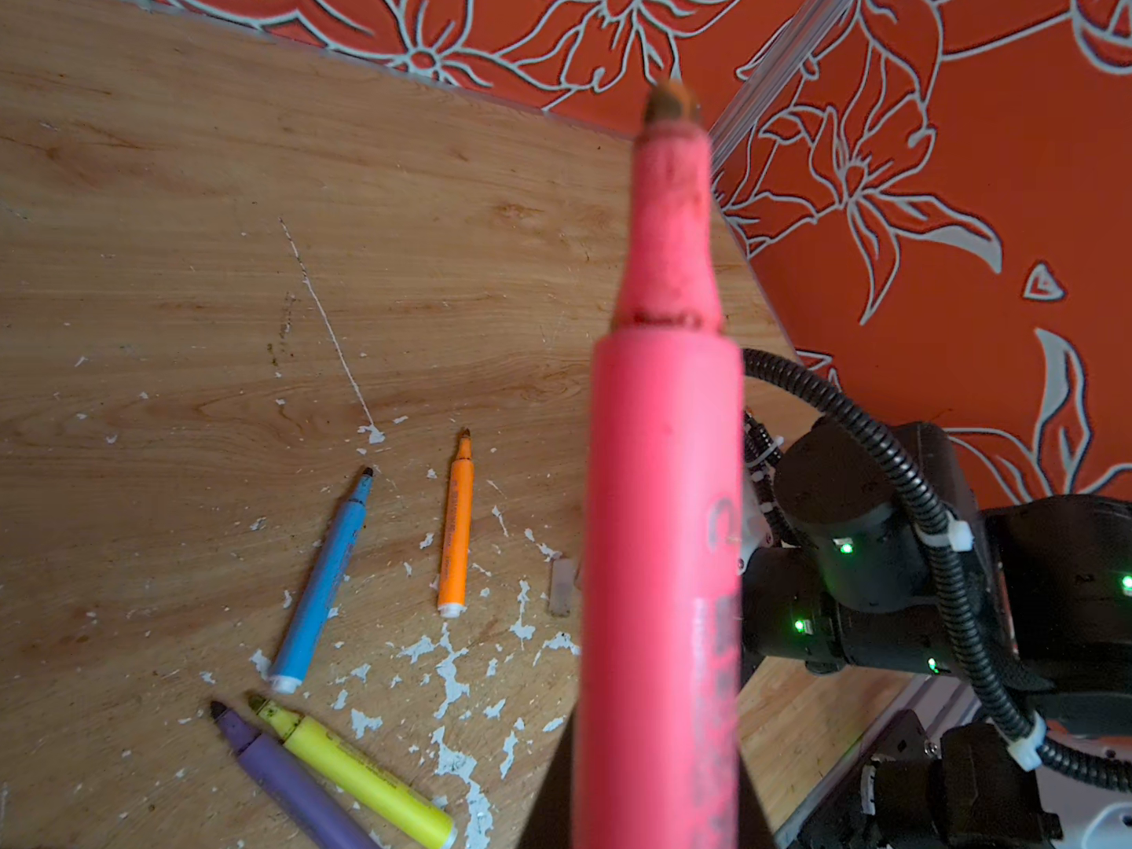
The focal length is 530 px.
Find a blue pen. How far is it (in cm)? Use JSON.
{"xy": [287, 670], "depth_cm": 26.9}
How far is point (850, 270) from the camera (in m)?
0.73
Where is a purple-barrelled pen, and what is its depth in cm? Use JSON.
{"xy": [272, 766], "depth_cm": 25.1}
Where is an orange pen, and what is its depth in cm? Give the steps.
Location: (460, 474)
Edge pixels: (450, 618), (464, 430)
Span in the image = √((464 - 450)² + (618 - 430)²) = 189 px
Physical span ≈ 12.2 cm
Distance from the camera = focal length · physical span / span in the image = 530 · 12.2 / 189 = 34.2 cm
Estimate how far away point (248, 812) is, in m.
0.25
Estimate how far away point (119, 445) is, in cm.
28.2
